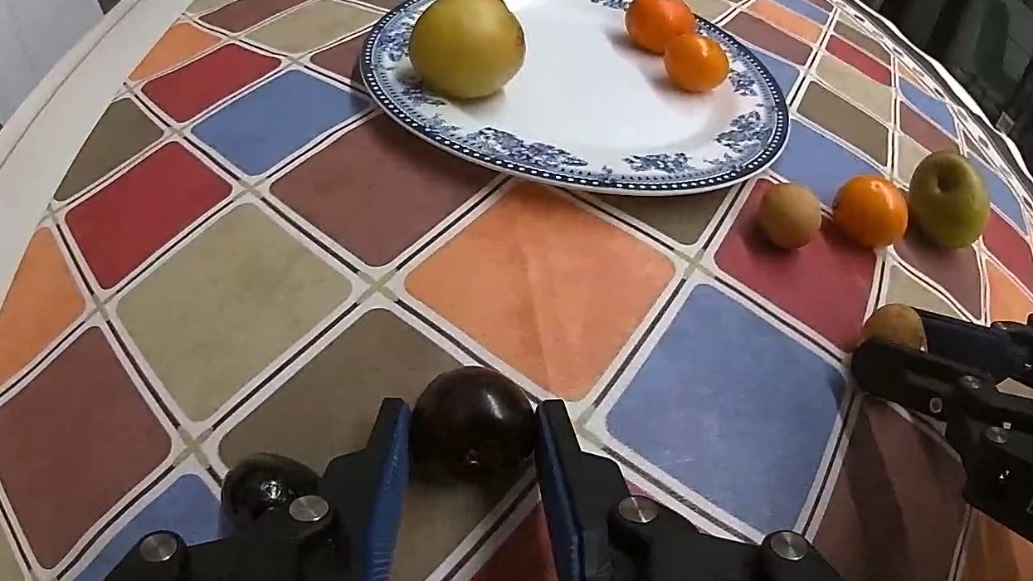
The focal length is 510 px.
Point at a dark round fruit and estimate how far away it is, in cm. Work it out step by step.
Position in the image: (470, 427)
Edge pixels: (473, 367), (473, 480)
Size in the image = 480 - 367 = 113 px
Real size ~ 2.6 cm
Distance from the camera = focal length * real size / size in the image = 510 * 2.6 / 113 = 11.7 cm
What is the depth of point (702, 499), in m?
0.12
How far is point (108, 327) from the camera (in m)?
0.15
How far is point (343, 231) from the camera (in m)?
0.18
